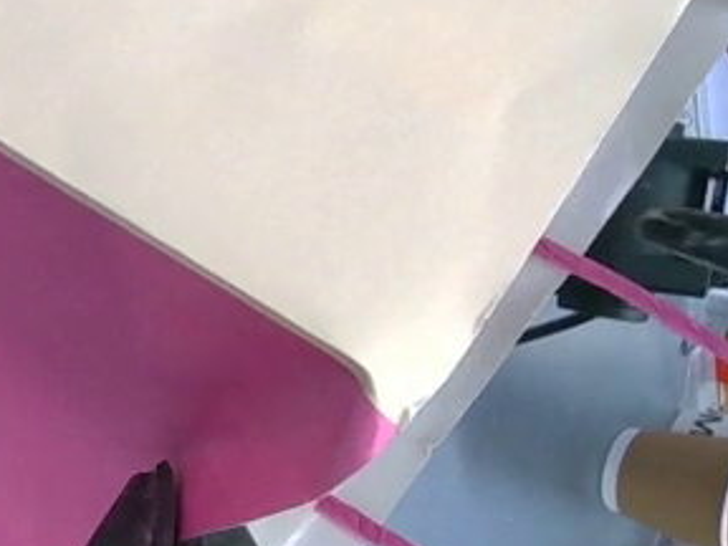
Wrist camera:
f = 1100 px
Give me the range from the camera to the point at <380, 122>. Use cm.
11.1 cm
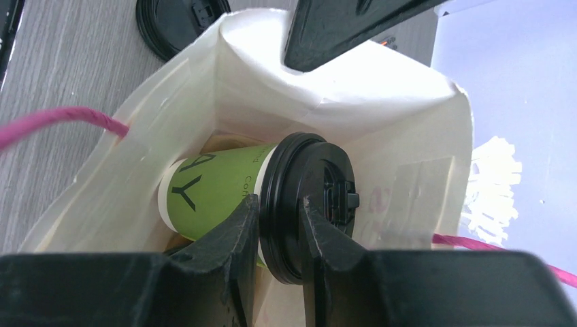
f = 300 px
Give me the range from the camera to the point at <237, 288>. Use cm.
8.0 cm
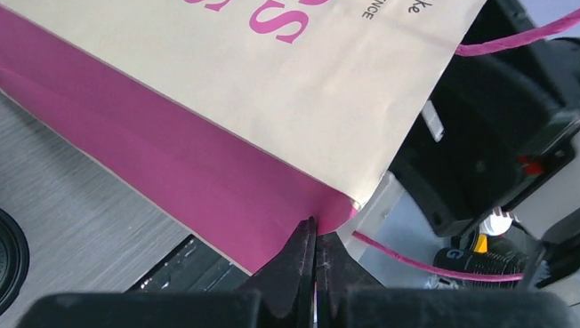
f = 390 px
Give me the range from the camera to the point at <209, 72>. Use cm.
13.4 cm
